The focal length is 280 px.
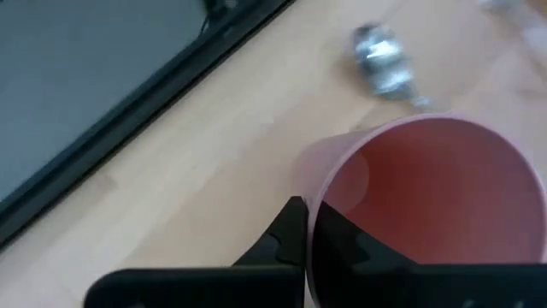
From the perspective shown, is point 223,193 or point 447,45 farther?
point 447,45

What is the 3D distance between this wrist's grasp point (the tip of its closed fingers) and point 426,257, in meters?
0.065

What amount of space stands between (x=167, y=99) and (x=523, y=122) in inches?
12.14

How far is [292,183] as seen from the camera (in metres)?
0.223

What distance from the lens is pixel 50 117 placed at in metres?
0.216

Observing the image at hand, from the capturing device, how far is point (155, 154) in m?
0.218

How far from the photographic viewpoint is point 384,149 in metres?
0.162

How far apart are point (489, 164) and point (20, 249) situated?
0.294 meters

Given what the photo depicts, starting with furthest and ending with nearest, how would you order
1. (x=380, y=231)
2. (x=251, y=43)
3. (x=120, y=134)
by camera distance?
(x=251, y=43), (x=120, y=134), (x=380, y=231)

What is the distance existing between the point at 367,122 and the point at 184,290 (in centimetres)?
22.3

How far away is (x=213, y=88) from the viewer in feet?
0.748

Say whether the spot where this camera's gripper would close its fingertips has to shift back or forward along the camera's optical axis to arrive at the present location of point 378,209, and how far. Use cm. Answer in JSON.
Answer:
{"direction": "forward", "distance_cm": 6.1}

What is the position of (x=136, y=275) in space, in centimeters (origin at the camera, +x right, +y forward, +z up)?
(-1.8, 3.6, -1.5)

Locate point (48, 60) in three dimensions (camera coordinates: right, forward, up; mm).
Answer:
(-185, 222, 78)

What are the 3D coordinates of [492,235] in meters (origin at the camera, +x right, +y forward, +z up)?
(0.083, 0.105, -0.030)

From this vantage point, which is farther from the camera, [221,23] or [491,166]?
[221,23]

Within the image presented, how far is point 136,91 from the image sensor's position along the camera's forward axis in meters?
0.208

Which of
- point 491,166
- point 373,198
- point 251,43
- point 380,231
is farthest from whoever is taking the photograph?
point 251,43

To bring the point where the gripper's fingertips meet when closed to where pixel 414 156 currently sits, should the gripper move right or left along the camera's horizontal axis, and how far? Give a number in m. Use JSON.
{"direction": "right", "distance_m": 0.060}

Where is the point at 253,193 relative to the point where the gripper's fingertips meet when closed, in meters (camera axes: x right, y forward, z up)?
(-0.028, 0.111, -0.011)

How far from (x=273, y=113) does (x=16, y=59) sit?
21.1 centimetres

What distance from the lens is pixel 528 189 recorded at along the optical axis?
0.308ft

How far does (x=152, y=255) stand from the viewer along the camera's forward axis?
0.209 metres

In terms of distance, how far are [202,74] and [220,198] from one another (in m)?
0.102

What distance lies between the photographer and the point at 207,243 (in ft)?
0.699

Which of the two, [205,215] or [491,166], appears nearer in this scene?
[491,166]

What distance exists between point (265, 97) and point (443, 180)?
0.148 meters
